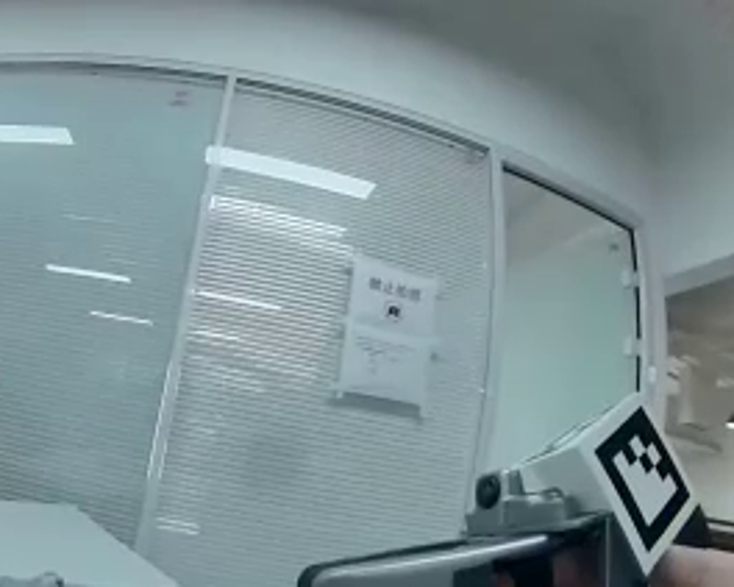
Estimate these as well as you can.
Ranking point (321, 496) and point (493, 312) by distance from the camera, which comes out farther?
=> Point (493, 312) is more distant.
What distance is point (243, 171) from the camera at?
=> Approximately 4.9 feet.
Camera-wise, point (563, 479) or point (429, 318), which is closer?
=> Point (563, 479) is closer to the camera.
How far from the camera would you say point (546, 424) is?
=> Roughly 5.6 feet.
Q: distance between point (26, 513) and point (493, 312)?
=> approx 5.5 feet
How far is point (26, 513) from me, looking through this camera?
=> 2.2 feet, roughly.
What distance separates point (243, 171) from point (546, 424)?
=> Best guess: 4.9 feet.
